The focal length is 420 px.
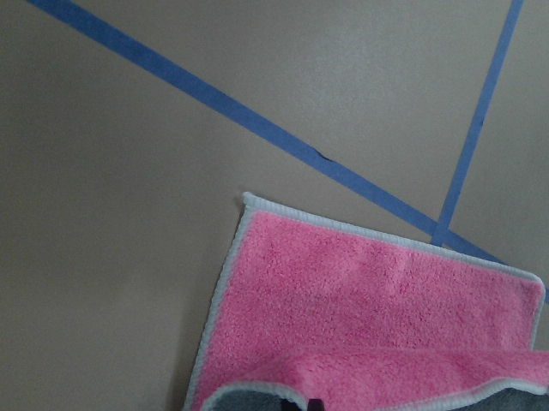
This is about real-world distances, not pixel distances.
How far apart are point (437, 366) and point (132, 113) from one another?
0.203 meters

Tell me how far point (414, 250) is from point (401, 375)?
0.263 ft

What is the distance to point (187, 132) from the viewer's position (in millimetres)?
205

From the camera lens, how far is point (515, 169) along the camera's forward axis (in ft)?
1.025

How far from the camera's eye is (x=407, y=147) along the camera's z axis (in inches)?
10.58

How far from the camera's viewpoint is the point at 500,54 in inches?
11.93

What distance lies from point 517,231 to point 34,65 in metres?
0.316

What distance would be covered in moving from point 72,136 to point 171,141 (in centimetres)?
4.2

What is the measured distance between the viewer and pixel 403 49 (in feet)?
0.875

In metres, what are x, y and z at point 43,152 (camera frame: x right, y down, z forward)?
(-0.115, -0.023, 0.180)

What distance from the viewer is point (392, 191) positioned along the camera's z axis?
0.263 metres

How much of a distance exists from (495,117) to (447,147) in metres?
0.052

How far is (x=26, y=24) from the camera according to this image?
17.6 cm

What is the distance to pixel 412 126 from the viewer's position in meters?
0.271

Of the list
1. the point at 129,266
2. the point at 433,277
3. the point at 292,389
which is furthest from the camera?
the point at 433,277

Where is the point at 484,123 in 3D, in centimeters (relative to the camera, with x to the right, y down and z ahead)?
(12.3, -5.9, 29.8)

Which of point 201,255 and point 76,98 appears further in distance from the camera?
point 201,255

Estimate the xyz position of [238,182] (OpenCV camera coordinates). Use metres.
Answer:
(-0.037, -0.012, 0.216)

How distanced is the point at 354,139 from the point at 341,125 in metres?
0.012

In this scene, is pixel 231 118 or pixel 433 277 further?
pixel 433 277

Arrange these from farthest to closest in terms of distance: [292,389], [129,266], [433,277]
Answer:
[433,277] → [129,266] → [292,389]

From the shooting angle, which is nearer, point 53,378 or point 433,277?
point 53,378

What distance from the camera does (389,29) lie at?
10.29 inches
